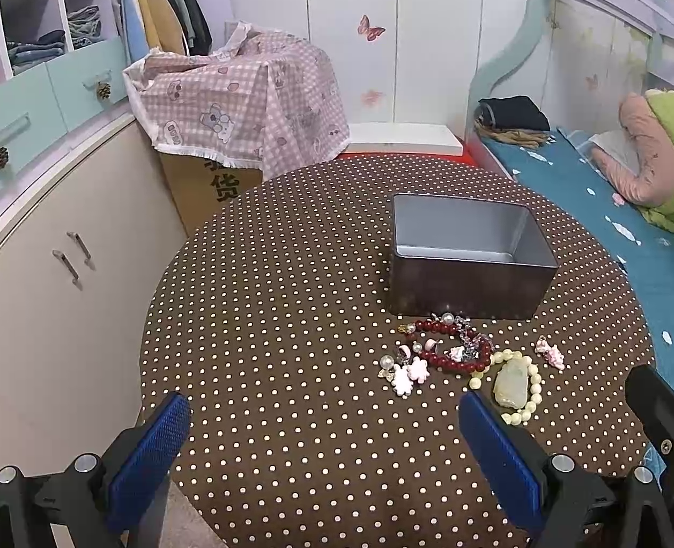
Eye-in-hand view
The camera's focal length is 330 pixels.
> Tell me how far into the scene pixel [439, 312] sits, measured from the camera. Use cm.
28
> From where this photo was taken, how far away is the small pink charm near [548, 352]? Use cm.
24
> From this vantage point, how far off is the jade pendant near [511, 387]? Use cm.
22
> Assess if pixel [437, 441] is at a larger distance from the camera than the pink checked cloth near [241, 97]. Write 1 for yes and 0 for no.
0
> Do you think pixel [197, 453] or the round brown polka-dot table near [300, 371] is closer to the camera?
pixel [197, 453]
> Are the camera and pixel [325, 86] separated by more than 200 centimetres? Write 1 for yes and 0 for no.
0
